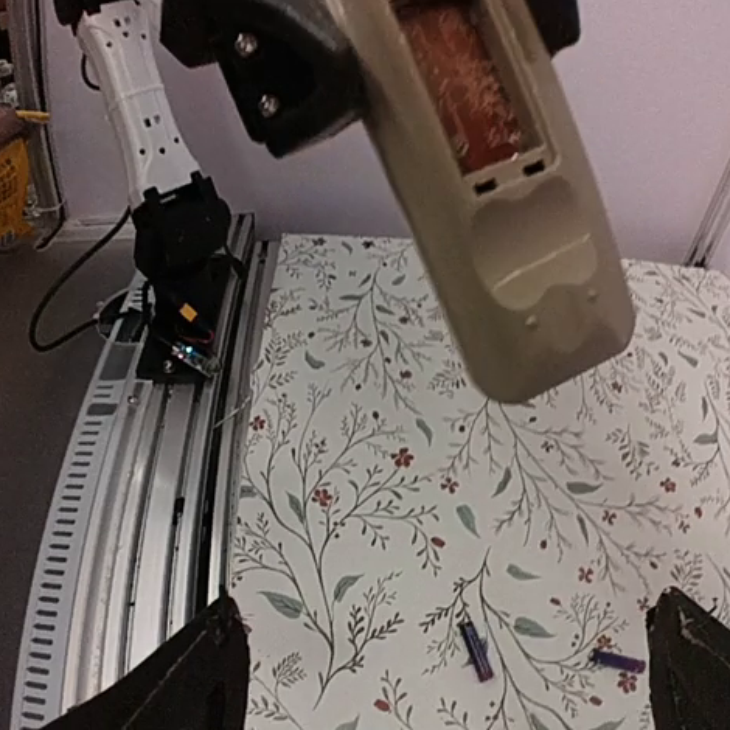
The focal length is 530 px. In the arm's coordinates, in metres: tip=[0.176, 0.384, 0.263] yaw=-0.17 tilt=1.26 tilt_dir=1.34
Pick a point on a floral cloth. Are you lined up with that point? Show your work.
Floral cloth: pixel (412, 505)
Going straight down, the gripper lands: below the picture
Offset right in the picture ≈ 0.018 m
Offset up in the picture ≈ 0.182 m
Picture right, in the arm's axes = (cos(yaw), sin(yaw)) = (cos(-0.17), sin(-0.17)) = (0.986, -0.169)
Picture up, in the arm's axes = (-sin(yaw), cos(yaw)) = (0.169, 0.986)
Move = offset right × picture right + offset up × picture up = 0.018 × (0.986, -0.169) + 0.182 × (0.169, 0.986) = (0.049, 0.176) m
Target = tip + move = (0.176, 0.384) + (0.049, 0.176) = (0.225, 0.560) m
Distance to move = √(0.049² + 0.176²) = 0.183 m
Lined up (within 0.02 m)? 0.183 ≥ 0.02, so no
